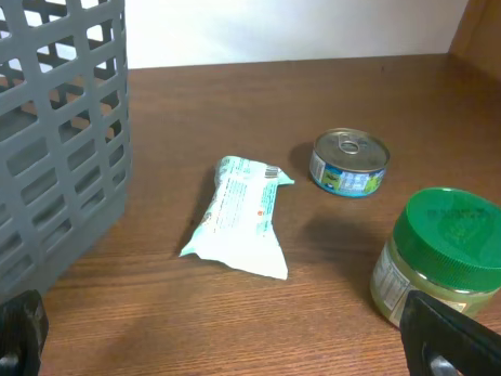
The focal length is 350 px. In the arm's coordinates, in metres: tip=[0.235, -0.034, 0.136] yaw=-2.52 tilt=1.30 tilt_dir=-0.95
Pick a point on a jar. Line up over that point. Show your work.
Jar: pixel (445, 256)
Where the gripper would land: below the image
Offset right in the image ≈ 0.123 m
Offset up in the image ≈ 0.073 m
Image right, in the arm's axes = (cos(yaw), sin(yaw)) = (cos(-2.52), sin(-2.52)) = (-0.813, -0.582)
Image up, in the arm's axes = (-sin(yaw), cos(yaw)) = (0.582, -0.813)
Move = offset right × image right + offset up × image up = 0.123 × (-0.813, -0.582) + 0.073 × (0.582, -0.813) = (-0.058, -0.131) m
New position = tip + move = (0.235, -0.034) + (-0.058, -0.131) = (0.177, -0.165) m
Length of the move = √((-0.058)² + (-0.131)²) = 0.143 m
Lined up before moving (within 0.02 m)? 0.143 ≥ 0.02, so no
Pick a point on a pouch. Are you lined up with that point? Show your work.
Pouch: pixel (245, 216)
Where the gripper would land: below the image
Offset right in the image ≈ 0.016 m
Offset up in the image ≈ 0.149 m
Image right, in the arm's axes = (cos(yaw), sin(yaw)) = (cos(-2.52), sin(-2.52)) = (-0.813, -0.582)
Image up, in the arm's axes = (-sin(yaw), cos(yaw)) = (0.582, -0.813)
Move = offset right × image right + offset up × image up = 0.016 × (-0.813, -0.582) + 0.149 × (0.582, -0.813) = (0.074, -0.130) m
New position = tip + move = (0.235, -0.034) + (0.074, -0.130) = (0.309, -0.164) m
Length of the move = √(0.074² + (-0.130)²) = 0.150 m
Lined up (within 0.02 m)? 0.150 ≥ 0.02, so no
